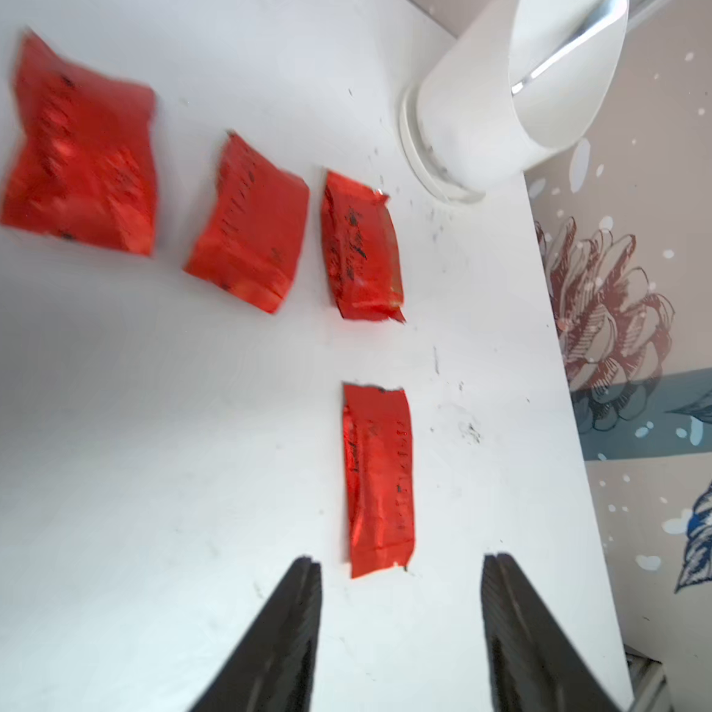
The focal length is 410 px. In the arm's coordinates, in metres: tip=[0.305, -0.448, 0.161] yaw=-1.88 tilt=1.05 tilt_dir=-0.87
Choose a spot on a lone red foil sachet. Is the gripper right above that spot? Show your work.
Lone red foil sachet: at (377, 481)
Spot straight below the gripper: (198, 535)
Gap right in the image ≈ 0.097 m
Gap up in the image ≈ 0.025 m
Image right, in the arm's axes = (cos(yaw), sin(yaw)) = (cos(-1.88), sin(-1.88)) = (-0.304, -0.953)
Image up, in the arm's axes = (-sin(yaw), cos(yaw)) = (0.953, -0.304)
Move = gap right · image right + gap up · image up = 0.097 · (-0.304, -0.953) + 0.025 · (0.953, -0.304) = (-0.006, -0.100) m
New position = tip + move = (0.305, -0.448) + (-0.006, -0.100) = (0.299, -0.548) m
Length of the move = √((-0.006)² + (-0.100)²) = 0.100 m
Lined up (within 0.02 m)? 0.100 ≥ 0.02, so no
